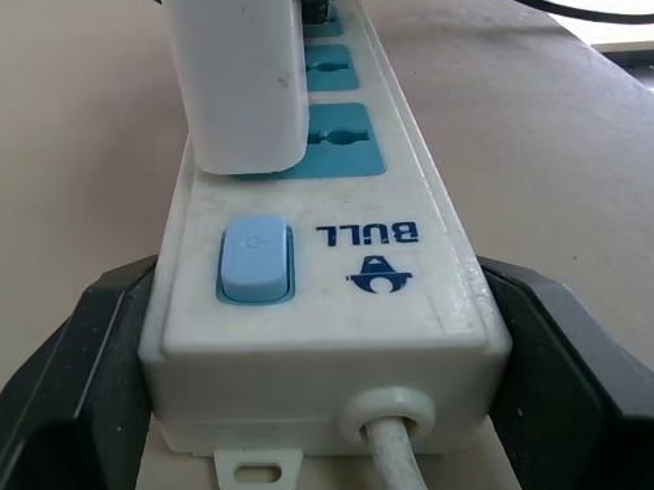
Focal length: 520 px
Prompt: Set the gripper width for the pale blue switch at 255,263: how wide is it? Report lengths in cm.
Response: 1.1 cm

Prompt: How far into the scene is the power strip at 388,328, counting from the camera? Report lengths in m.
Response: 0.079 m

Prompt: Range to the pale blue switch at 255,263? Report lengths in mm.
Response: 88 mm

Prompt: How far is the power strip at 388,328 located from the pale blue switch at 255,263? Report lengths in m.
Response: 0.024 m

